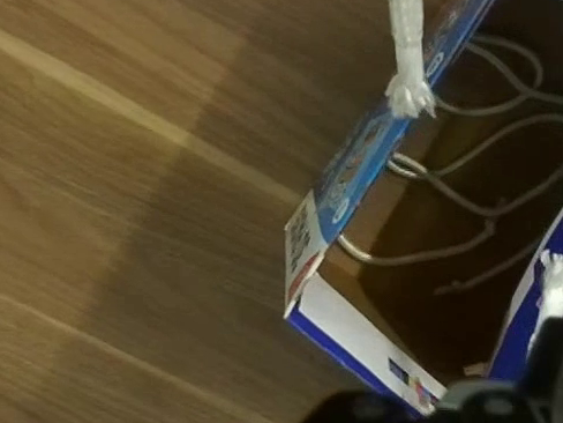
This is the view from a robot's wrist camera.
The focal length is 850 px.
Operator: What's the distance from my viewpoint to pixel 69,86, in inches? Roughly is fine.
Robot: 24 in
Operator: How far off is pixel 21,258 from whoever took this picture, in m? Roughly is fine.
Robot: 0.64 m
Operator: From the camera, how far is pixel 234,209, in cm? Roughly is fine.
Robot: 62 cm
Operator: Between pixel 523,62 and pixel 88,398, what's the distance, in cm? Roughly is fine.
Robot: 40 cm
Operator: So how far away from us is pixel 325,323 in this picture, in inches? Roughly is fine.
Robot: 16 in
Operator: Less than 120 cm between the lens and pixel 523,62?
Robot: yep
